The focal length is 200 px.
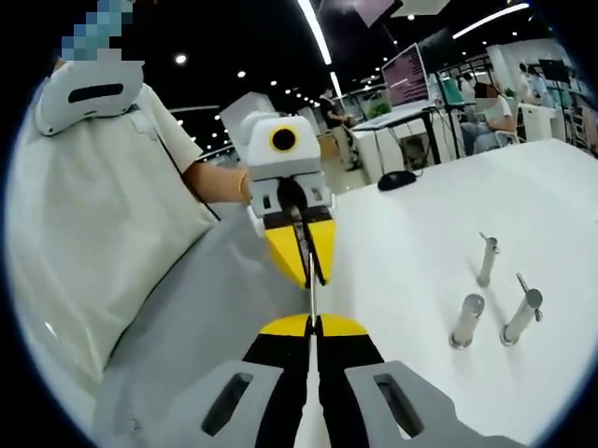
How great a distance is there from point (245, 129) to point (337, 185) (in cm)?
306.4

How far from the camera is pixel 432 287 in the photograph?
20.0 centimetres

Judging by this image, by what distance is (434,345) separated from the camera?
13.9 centimetres

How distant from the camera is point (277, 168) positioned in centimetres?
19.2

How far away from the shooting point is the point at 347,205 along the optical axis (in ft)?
1.644

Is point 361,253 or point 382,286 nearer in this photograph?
point 382,286

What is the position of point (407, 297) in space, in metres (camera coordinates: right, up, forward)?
(0.119, -0.084, 0.207)

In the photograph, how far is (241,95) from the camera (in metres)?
3.732

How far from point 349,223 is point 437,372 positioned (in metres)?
0.337

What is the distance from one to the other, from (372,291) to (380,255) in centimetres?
7.2

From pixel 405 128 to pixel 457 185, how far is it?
5.434 ft

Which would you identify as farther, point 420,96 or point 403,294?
point 420,96

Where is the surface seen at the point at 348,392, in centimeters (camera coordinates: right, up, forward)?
(1.2, -5.0, 4.4)

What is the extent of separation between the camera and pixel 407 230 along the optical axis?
1.032ft

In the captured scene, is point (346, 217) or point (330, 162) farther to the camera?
point (330, 162)

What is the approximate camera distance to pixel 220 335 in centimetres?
18.6

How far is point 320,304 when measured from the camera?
0.258 meters

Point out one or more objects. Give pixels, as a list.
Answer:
- loose cotter pin [313, 292]
